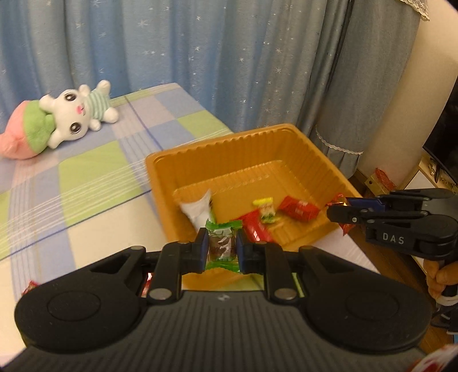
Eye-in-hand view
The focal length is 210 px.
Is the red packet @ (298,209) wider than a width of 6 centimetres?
No
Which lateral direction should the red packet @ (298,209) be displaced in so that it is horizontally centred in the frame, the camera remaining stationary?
Left
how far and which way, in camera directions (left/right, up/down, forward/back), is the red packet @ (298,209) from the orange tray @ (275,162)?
1.0 centimetres to the right, 8.0 centimetres down, 10.0 centimetres back
